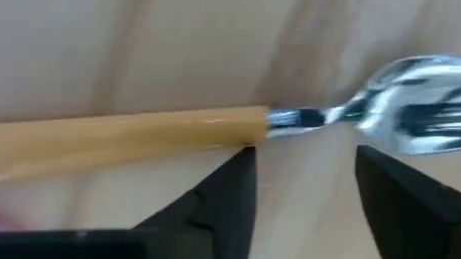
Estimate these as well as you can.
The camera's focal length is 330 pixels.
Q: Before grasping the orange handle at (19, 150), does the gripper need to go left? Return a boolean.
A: True
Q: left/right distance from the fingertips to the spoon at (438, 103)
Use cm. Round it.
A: Best guess: 5 cm right.
